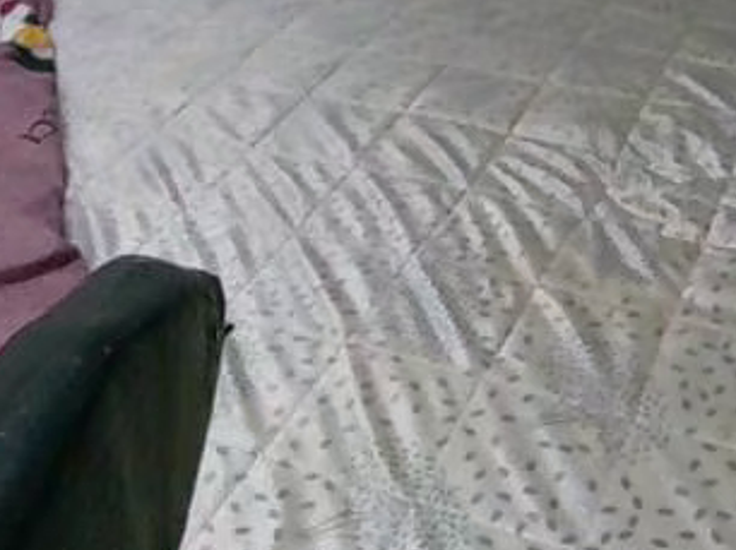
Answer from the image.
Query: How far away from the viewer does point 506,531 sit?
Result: 51.2cm.
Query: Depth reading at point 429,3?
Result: 100.3cm.
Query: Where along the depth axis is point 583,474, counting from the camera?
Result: 53.6cm.
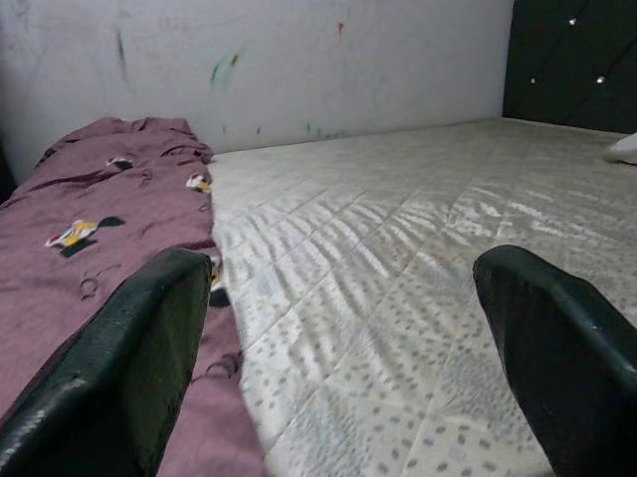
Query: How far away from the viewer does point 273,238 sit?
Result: 67.7cm.
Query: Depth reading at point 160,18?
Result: 121.9cm.
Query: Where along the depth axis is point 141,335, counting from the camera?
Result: 6.4cm.
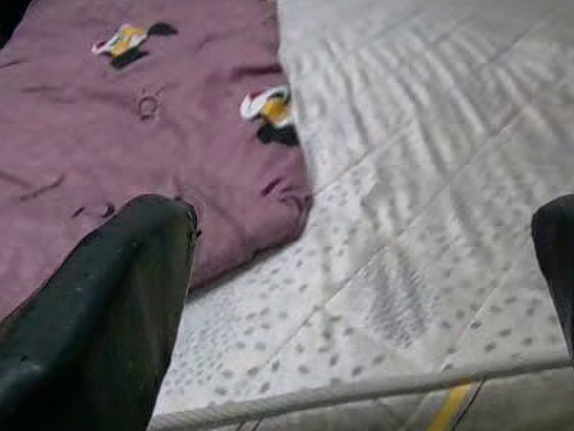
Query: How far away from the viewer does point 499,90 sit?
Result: 63.6cm.
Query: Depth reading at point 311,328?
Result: 38.3cm.
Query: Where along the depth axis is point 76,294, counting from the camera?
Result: 6.4cm.
